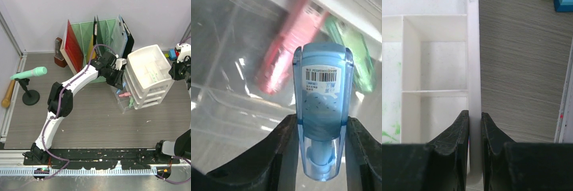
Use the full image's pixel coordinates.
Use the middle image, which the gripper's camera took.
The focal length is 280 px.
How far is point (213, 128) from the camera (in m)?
0.213
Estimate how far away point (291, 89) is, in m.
0.241
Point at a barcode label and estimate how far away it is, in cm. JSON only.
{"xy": [321, 78], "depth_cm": 12.6}
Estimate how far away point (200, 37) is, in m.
0.192
